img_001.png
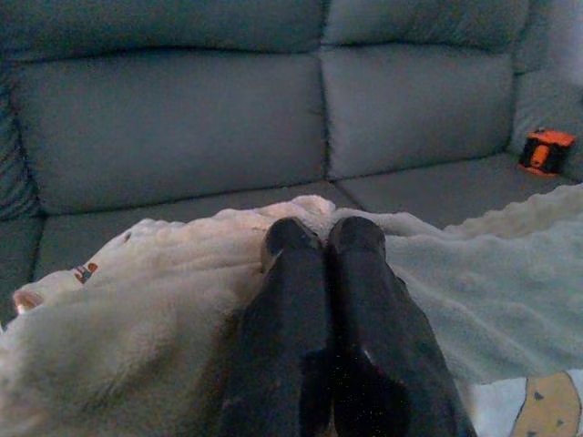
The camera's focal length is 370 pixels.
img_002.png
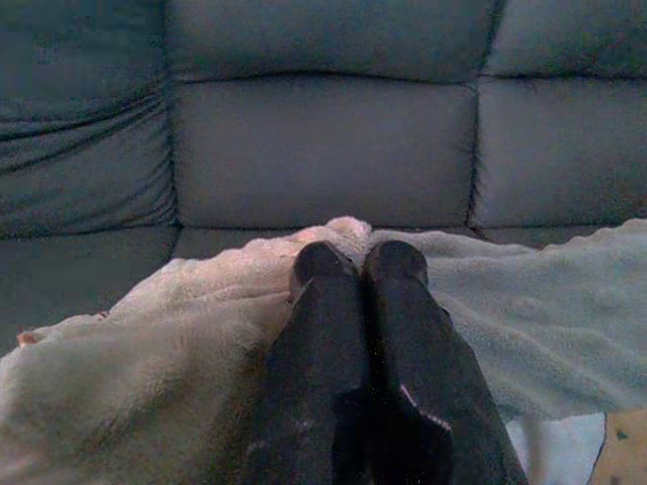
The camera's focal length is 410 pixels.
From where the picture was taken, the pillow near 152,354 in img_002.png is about 7 centimeters away.
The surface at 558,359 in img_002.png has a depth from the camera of 10 centimeters.
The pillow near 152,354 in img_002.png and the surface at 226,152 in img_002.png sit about 66 centimeters from each other.
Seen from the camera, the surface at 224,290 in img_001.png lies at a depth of 8 centimeters.
